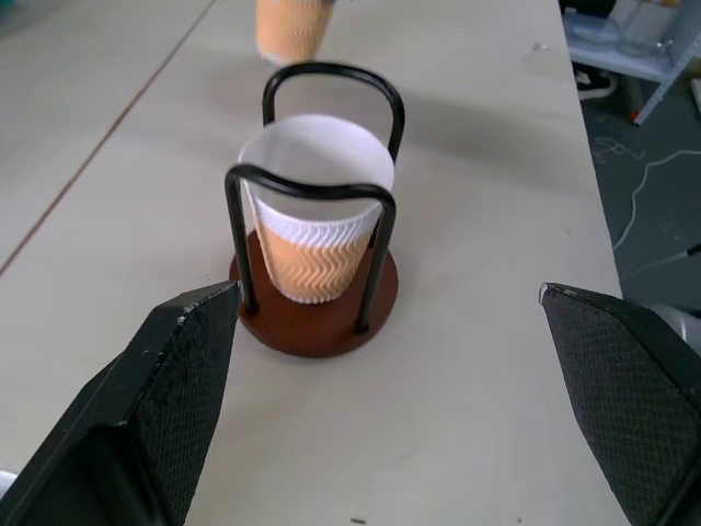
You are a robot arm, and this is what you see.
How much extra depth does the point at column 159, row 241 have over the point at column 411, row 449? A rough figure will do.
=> Roughly 5 centimetres.
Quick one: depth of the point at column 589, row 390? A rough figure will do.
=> Roughly 8 centimetres.
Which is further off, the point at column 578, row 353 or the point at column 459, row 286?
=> The point at column 459, row 286.
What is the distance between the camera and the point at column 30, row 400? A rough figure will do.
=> Roughly 21 centimetres.
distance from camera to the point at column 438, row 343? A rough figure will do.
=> Roughly 25 centimetres.
